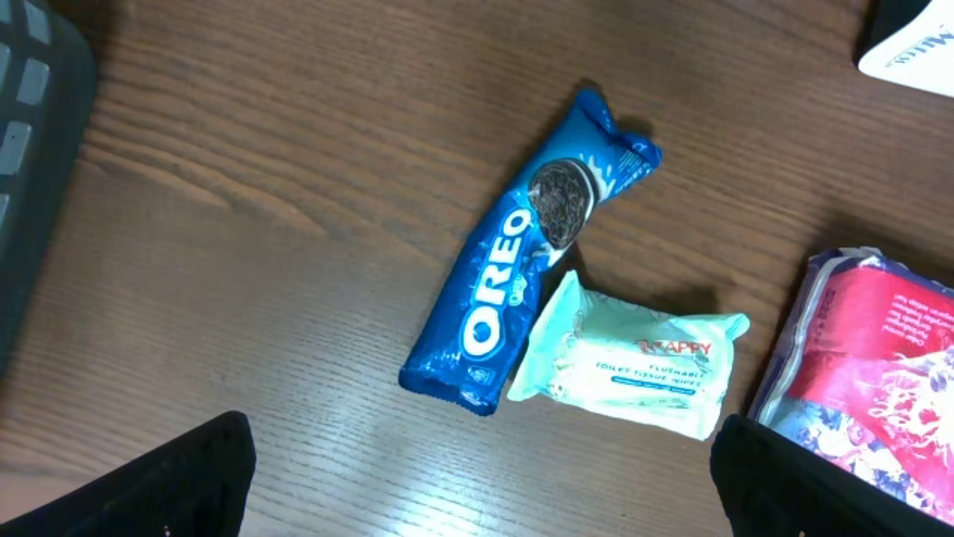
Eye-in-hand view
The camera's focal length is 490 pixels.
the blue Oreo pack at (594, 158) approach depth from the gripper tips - 0.191 metres.
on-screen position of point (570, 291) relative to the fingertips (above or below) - Above.
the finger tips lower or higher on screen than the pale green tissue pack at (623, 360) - Lower.
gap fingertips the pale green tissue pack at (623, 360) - 0.184 metres.
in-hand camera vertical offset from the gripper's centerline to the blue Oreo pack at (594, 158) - 0.011 metres up.
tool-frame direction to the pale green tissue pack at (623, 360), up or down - Down.
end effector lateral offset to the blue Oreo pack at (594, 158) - 0.061 metres right.
